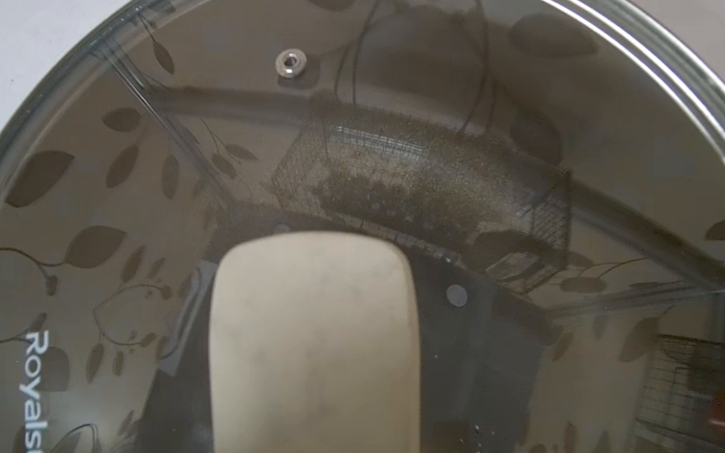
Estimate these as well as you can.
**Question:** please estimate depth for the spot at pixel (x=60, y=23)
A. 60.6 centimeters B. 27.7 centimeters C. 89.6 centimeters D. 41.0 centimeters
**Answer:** B. 27.7 centimeters

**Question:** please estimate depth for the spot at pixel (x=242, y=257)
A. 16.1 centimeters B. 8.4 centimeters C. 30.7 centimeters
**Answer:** B. 8.4 centimeters

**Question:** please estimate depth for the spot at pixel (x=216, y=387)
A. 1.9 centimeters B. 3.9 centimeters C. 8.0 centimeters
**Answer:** C. 8.0 centimeters

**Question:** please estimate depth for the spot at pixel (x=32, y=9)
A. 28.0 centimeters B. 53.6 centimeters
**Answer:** A. 28.0 centimeters

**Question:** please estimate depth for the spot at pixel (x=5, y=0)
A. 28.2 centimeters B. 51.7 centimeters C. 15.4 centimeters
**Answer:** A. 28.2 centimeters

